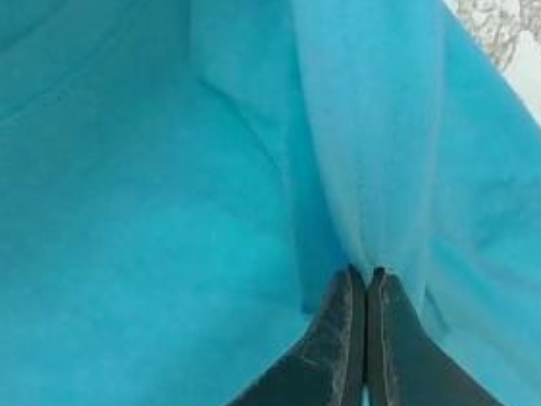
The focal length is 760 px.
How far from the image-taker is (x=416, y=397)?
3.38 inches

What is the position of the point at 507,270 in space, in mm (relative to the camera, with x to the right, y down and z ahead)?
(79, 23, 244)

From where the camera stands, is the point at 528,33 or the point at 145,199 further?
the point at 528,33

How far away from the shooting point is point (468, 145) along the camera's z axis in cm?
24.9

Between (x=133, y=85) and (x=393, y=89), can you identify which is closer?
(x=393, y=89)

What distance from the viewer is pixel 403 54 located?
0.576 ft

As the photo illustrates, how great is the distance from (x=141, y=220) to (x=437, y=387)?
15.0 centimetres

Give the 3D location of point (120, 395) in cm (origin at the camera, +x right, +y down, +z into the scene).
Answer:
(-4.1, 5.4, 21.9)

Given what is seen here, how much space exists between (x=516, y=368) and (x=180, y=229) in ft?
0.386

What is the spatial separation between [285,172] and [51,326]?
7.8 cm

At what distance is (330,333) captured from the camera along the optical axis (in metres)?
0.111

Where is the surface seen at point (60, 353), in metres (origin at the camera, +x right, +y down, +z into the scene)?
(-0.057, 0.041, 0.218)

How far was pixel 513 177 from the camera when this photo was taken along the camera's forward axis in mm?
249

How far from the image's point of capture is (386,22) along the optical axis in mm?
176

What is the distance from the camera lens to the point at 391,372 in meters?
0.094

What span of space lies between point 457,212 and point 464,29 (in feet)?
0.214

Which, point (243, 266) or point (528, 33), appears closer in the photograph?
point (243, 266)

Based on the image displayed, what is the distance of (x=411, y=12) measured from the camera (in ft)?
0.584

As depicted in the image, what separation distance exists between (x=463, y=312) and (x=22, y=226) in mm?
135

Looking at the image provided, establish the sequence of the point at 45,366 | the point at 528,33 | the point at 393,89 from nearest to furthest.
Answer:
1. the point at 393,89
2. the point at 45,366
3. the point at 528,33

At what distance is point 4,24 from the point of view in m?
0.225

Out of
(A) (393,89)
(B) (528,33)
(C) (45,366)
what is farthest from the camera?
(B) (528,33)

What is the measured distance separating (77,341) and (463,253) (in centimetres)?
11.9
